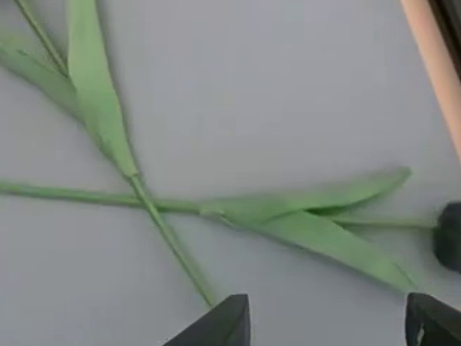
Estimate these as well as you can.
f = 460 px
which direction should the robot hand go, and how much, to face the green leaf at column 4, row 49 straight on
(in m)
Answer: left by 0.143 / up by 0.062
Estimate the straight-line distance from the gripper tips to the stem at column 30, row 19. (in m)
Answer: 0.207
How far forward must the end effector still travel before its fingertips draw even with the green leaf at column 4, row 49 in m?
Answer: 0.136
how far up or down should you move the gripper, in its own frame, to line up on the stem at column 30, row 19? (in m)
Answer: up by 0.075
